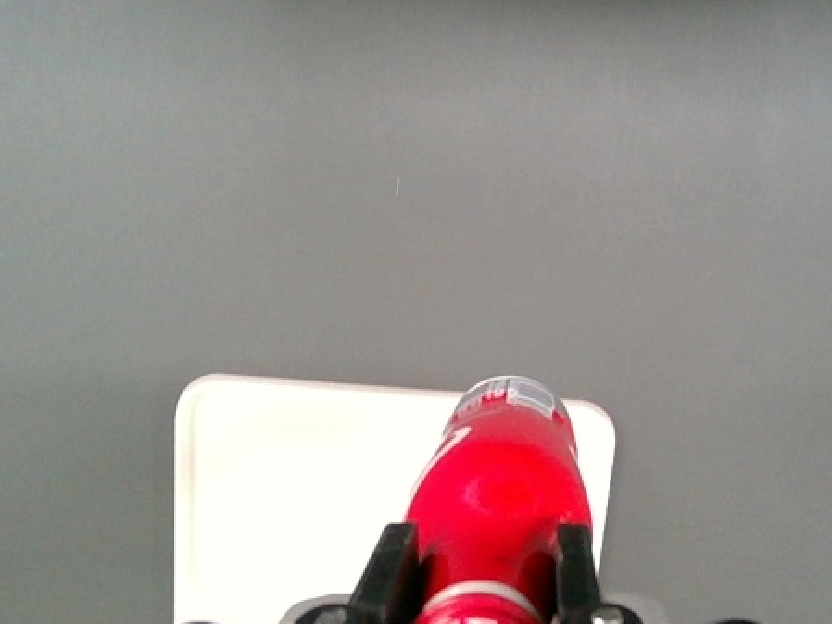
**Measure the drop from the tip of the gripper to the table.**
0.451 metres

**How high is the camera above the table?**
0.595 metres

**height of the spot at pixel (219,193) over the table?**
0.000 metres

